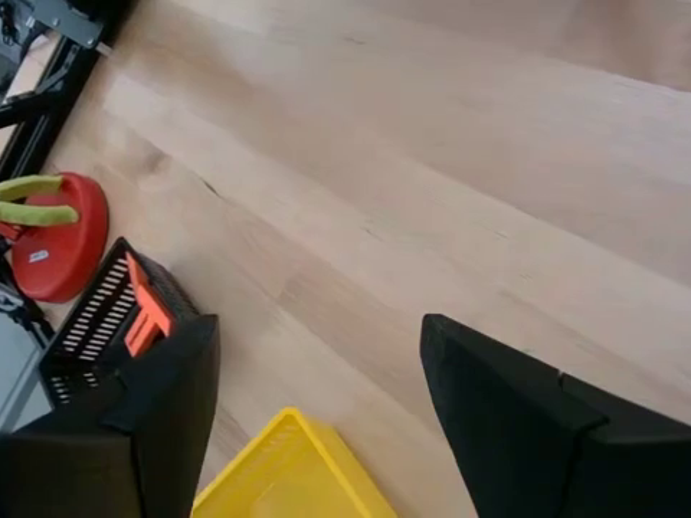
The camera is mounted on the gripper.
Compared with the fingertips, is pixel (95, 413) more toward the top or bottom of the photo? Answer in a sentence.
Pixel (95, 413) is nearer the bottom of the photo than the fingertips.

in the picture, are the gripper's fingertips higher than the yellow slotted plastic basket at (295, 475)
Yes.

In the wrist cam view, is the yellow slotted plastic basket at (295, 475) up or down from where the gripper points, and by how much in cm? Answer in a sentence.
You need 19.6 cm down.

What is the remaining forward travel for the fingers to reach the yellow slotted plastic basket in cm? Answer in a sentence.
It's 15.0 cm.

